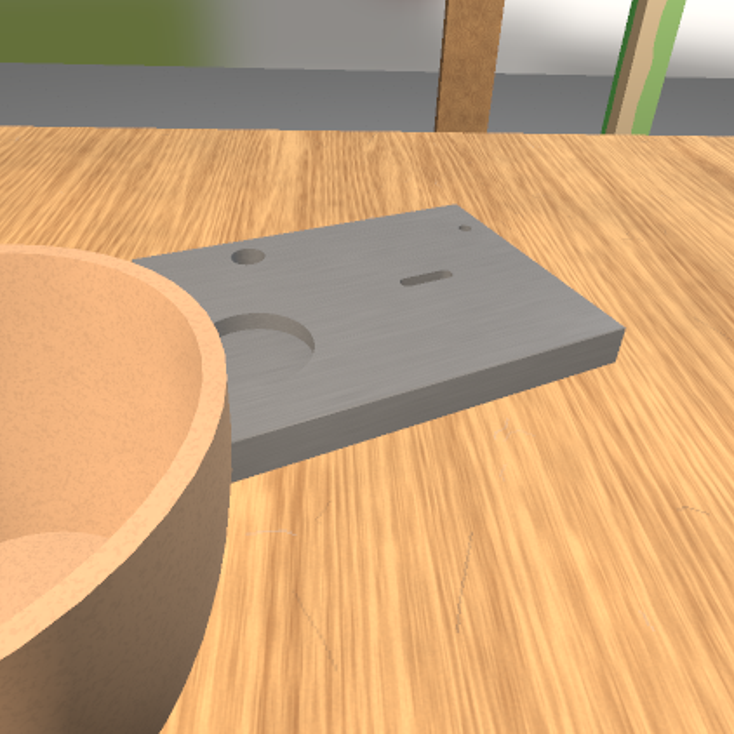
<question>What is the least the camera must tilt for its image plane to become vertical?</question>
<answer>about 38°</answer>
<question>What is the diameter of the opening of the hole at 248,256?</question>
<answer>about 0.014 m</answer>
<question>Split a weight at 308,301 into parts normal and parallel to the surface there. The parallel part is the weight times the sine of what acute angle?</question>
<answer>about 0°</answer>
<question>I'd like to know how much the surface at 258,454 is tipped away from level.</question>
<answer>about 90°</answer>
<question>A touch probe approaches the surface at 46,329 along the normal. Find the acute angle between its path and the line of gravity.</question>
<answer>about 86°</answer>
